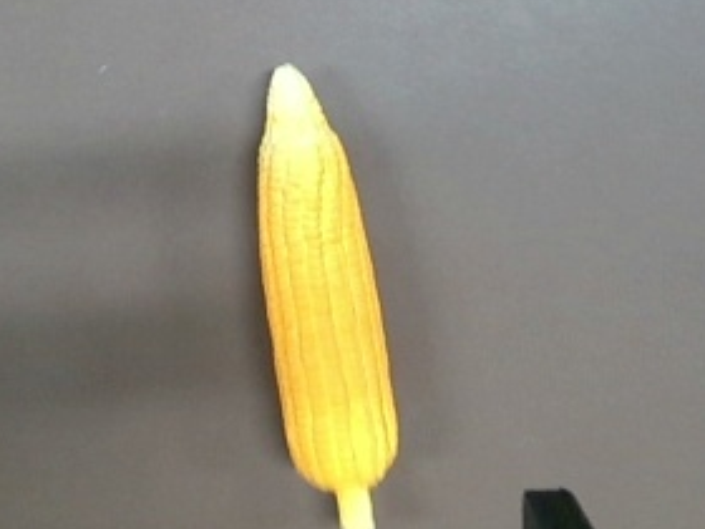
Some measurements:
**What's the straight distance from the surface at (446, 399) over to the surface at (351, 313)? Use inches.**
3.0 in.

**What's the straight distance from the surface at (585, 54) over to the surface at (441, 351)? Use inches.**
5.9 in.

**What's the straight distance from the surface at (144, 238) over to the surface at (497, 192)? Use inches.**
6.3 in.

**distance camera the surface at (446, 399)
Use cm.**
46.2 cm.

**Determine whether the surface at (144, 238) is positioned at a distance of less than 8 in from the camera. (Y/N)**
N.

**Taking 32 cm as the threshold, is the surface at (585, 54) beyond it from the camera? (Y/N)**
Y.

